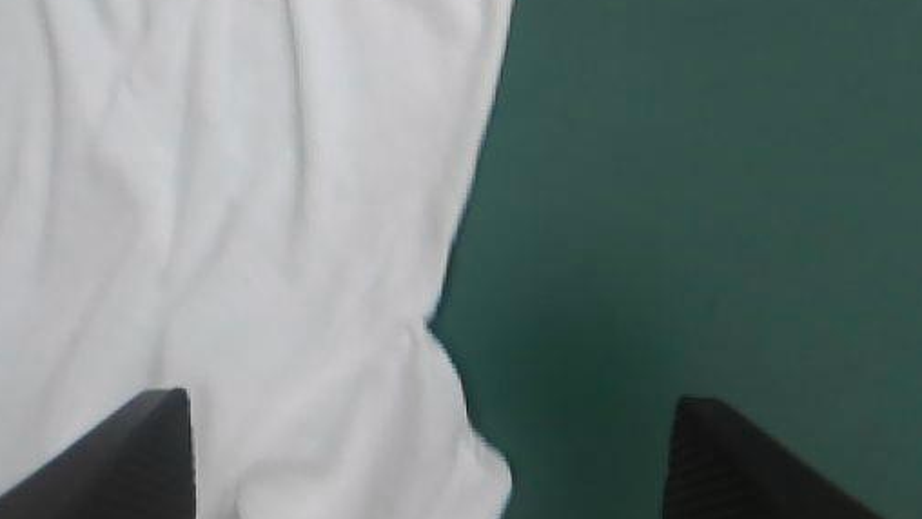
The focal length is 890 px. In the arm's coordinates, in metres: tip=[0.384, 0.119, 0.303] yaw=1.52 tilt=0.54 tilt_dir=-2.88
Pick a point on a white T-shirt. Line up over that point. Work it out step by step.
White T-shirt: at (171, 71)
Spot straight below the gripper: (524, 394)
Gap right in the image ~ -0.147 m
Gap up in the image ~ 0.128 m
Image right, in the arm's axes = (cos(yaw), sin(yaw)) = (cos(1.52), sin(1.52)) = (0.051, 0.999)
Image up, in the arm's axes = (-sin(yaw), cos(yaw)) = (-0.999, 0.051)
Move = gap right * image right + gap up * image up = -0.147 * (0.051, 0.999) + 0.128 * (-0.999, 0.051) = (-0.135, -0.140) m
Goal = tip + move = (0.384, 0.119) + (-0.135, -0.140) = (0.249, -0.021) m
Distance to move = sqrt((-0.135)**2 + (-0.140)**2) = 0.194 m
Lined up to begin with (within 0.02 m)? 0.194 >= 0.02, so no
